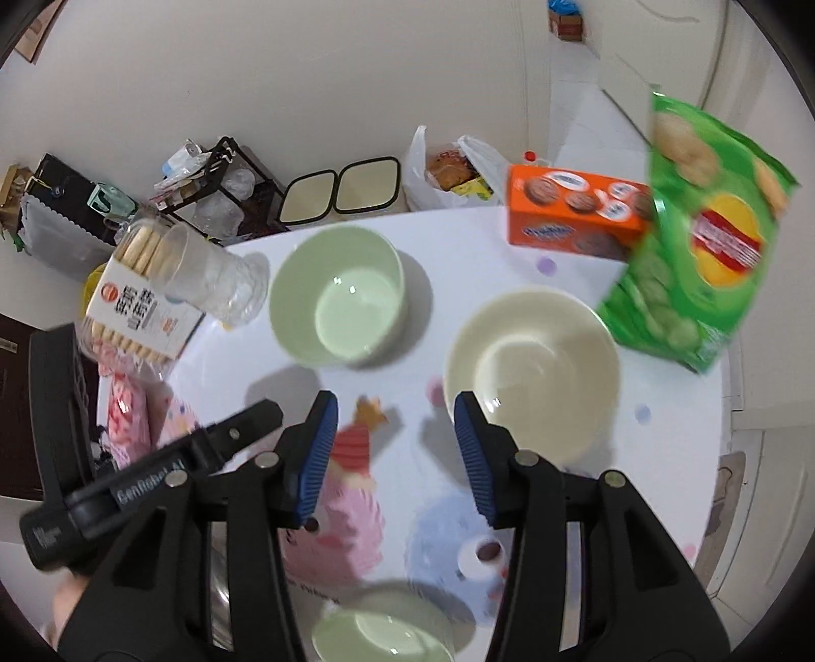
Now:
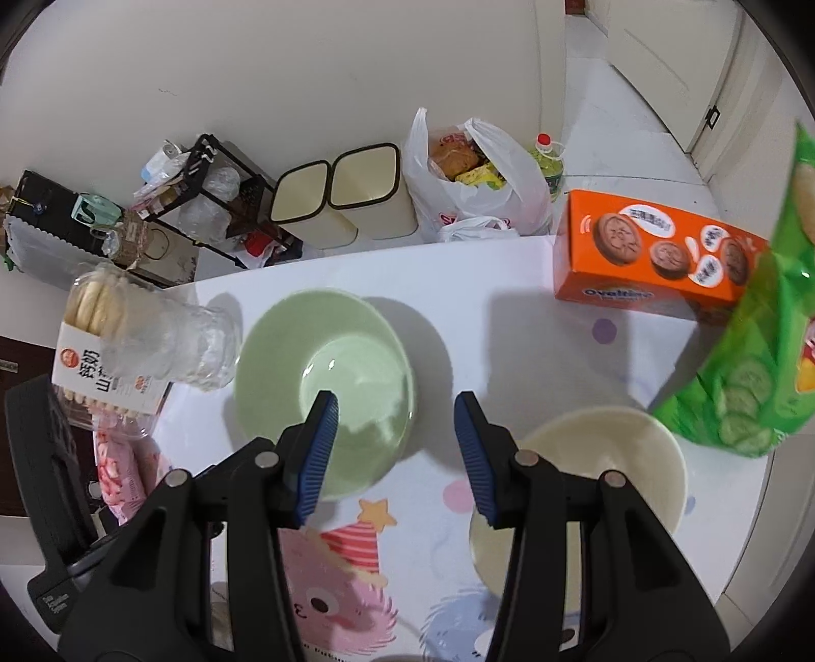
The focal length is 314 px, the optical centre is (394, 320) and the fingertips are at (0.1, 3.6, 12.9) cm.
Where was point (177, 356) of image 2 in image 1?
[214, 289]
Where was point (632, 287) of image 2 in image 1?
[556, 222]
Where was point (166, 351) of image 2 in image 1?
[205, 285]
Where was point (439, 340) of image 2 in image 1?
[424, 274]
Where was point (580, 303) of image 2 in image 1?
[527, 247]
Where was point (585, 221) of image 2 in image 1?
[518, 182]
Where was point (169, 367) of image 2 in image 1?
[208, 295]
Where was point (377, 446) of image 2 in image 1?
[374, 352]
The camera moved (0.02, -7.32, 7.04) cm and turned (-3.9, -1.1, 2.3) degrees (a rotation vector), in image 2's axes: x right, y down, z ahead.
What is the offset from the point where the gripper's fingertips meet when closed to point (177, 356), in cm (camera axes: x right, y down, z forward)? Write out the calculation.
Match in image 1: (214, 289)
Lens distortion: too large to triangulate
Depth: about 20.2 cm
Right of the camera: about -17.0 cm
Down from the camera: about 2.9 cm
From the fingertips = (right, down, depth) - fingertips = (-17.0, 2.9, 20.2) - (0.1, 3.6, 12.9) = (-17.1, -0.7, 7.3) cm
Would the fingertips close on that exact spot? no
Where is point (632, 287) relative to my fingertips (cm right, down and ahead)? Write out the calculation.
Match in image 1: (556, 222)
Lens distortion: too large to triangulate
Depth: about 12.2 cm
Right of the camera: about 11.9 cm
Down from the camera: about -1.6 cm
From the fingertips = (right, down, depth) - fingertips = (11.9, -1.6, 12.2) - (0.1, 3.6, 12.9) = (11.8, -5.2, -0.7) cm
Would the fingertips close on that exact spot? no
